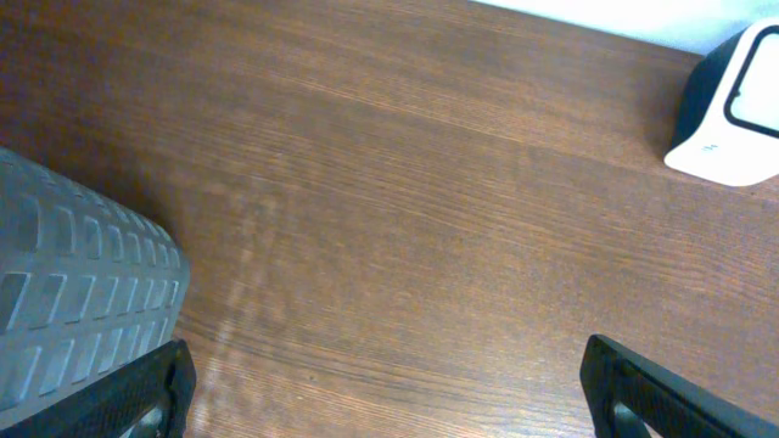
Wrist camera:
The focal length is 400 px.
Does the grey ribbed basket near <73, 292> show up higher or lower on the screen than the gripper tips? In the image, the grey ribbed basket near <73, 292> appears higher than the gripper tips.
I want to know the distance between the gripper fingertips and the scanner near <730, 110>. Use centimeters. 41.1 centimeters, roughly.
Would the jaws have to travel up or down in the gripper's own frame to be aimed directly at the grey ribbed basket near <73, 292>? The gripper should go down.
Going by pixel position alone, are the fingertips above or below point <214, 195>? In the picture, the fingertips are below point <214, 195>.
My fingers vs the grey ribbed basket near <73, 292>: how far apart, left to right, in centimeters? Estimate: 16.9 centimeters to the left.
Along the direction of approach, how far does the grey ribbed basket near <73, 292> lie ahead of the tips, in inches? 3.9 inches in the pointing direction.
